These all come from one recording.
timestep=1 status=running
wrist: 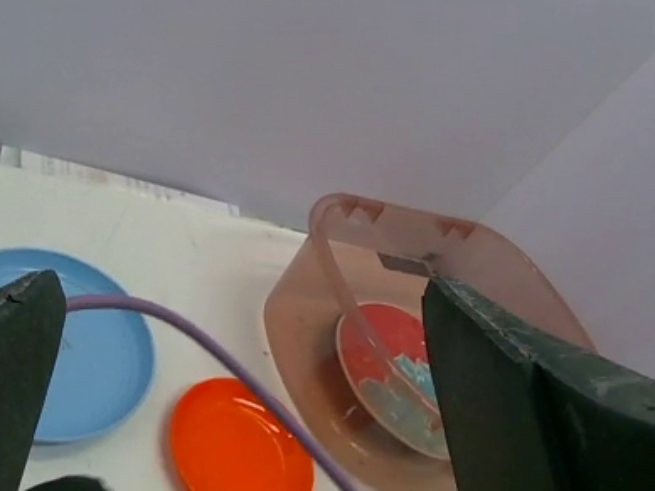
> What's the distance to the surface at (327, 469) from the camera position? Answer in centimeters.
The surface at (327, 469) sits about 66.7 cm away.
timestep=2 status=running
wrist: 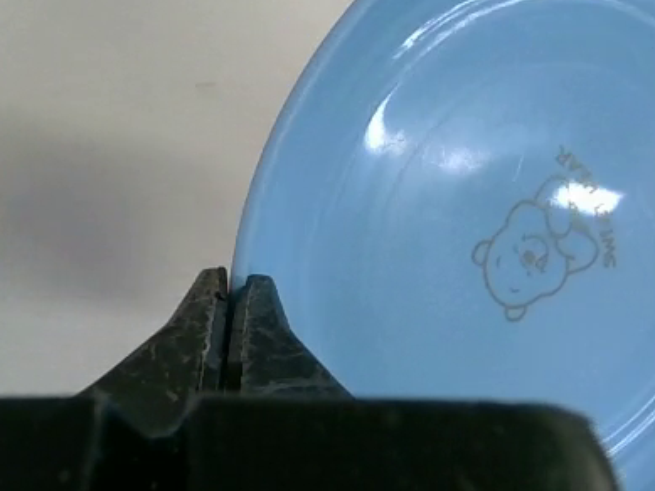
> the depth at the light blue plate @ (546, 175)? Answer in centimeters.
It's about 18.8 cm away.
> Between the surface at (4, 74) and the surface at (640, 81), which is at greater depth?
The surface at (4, 74) is more distant.
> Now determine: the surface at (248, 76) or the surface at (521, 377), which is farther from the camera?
The surface at (248, 76) is further.
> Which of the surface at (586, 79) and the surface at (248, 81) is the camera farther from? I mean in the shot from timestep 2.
The farther one is the surface at (248, 81).
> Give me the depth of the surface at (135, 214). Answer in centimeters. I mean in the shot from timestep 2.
35.4 cm from the camera.
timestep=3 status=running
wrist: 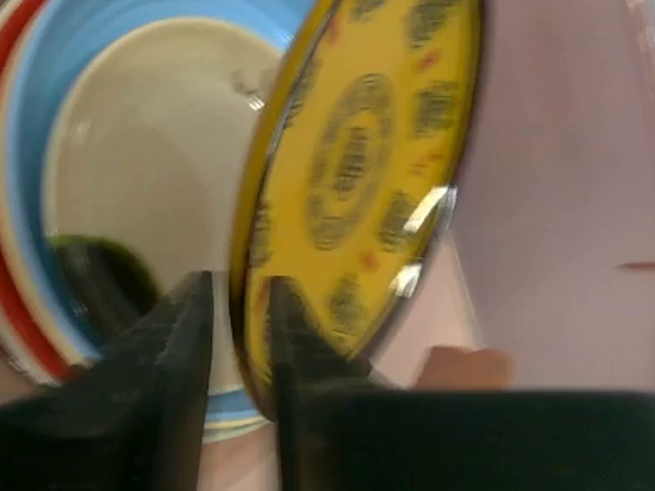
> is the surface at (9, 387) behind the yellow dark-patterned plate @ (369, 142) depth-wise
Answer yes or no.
yes
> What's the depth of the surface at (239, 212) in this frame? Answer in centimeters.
Estimated at 13.5 cm.
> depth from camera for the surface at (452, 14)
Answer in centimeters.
About 20.7 cm.
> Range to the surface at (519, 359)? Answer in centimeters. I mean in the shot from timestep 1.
The depth is 9.8 cm.
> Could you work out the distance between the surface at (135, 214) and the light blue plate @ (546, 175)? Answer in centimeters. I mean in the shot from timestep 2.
About 23.5 cm apart.
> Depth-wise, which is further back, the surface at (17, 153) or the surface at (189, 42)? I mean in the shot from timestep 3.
That's the surface at (189, 42).
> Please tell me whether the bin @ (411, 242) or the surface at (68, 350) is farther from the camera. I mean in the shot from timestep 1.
The bin @ (411, 242).
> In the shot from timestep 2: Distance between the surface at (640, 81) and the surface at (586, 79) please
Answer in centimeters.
About 1.9 cm.
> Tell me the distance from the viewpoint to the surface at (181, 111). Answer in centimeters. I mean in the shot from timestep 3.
I'd estimate 27.9 cm.
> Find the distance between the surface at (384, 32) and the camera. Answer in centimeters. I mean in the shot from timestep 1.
78.2 cm.
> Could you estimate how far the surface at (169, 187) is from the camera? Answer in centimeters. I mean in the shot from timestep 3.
The camera is 27.2 cm from the surface at (169, 187).
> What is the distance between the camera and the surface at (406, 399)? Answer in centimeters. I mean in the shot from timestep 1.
That's 61.7 cm.
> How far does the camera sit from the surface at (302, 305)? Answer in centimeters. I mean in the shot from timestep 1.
It's about 73.5 cm away.
